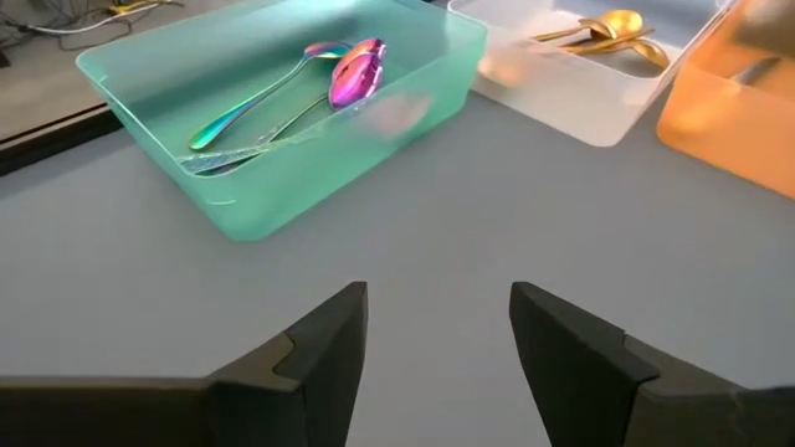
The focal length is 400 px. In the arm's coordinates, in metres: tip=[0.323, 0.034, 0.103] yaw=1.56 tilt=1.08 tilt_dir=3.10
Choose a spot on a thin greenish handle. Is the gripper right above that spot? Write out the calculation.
Thin greenish handle: at (211, 130)
Where the gripper would land: (408, 424)
Offset right in the image ≈ -0.156 m
Offset up in the image ≈ 0.211 m
Image right, in the arm's axes = (cos(yaw), sin(yaw)) = (cos(1.56), sin(1.56)) = (0.011, 1.000)
Image up, in the arm's axes = (-sin(yaw), cos(yaw)) = (-1.000, 0.011)
Move = offset right × image right + offset up × image up = -0.156 × (0.011, 1.000) + 0.211 × (-1.000, 0.011) = (-0.213, -0.154) m
Goal = tip + move = (0.323, 0.034) + (-0.213, -0.154) = (0.110, -0.120) m
Length of the move = √((-0.213)² + (-0.154)²) = 0.263 m
Lined up (within 0.02 m)? 0.263 ≥ 0.02, so no
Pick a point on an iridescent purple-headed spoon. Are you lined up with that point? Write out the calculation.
Iridescent purple-headed spoon: at (327, 50)
Where the gripper would land: (408, 424)
Offset right in the image ≈ -0.076 m
Offset up in the image ≈ 0.323 m
Image right, in the arm's axes = (cos(yaw), sin(yaw)) = (cos(1.56), sin(1.56)) = (0.011, 1.000)
Image up, in the arm's axes = (-sin(yaw), cos(yaw)) = (-1.000, 0.011)
Move = offset right × image right + offset up × image up = -0.076 × (0.011, 1.000) + 0.323 × (-1.000, 0.011) = (-0.324, -0.072) m
Goal = tip + move = (0.323, 0.034) + (-0.324, -0.072) = (-0.001, -0.038) m
Length of the move = √((-0.324)² + (-0.072)²) = 0.332 m
Lined up (within 0.02 m)? 0.332 ≥ 0.02, so no
